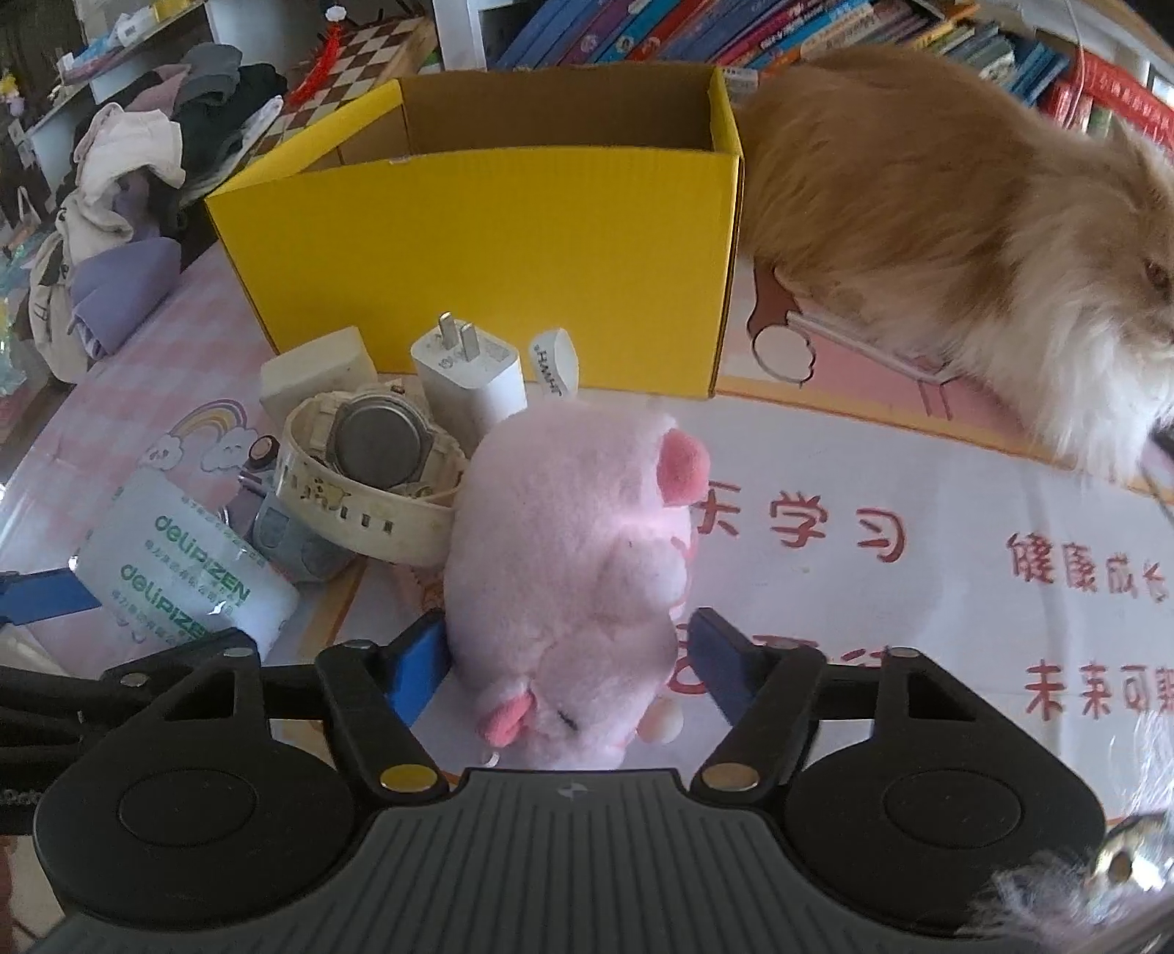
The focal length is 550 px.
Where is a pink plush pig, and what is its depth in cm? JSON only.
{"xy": [578, 572], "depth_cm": 13.1}
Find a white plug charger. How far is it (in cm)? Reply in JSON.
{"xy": [470, 371], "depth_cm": 19.9}
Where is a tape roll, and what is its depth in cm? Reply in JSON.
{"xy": [184, 580], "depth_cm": 13.1}
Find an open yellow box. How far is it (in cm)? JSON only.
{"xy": [497, 241], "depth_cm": 19.8}
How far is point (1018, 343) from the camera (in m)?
0.209
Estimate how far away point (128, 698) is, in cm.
8.5
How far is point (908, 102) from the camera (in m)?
0.219
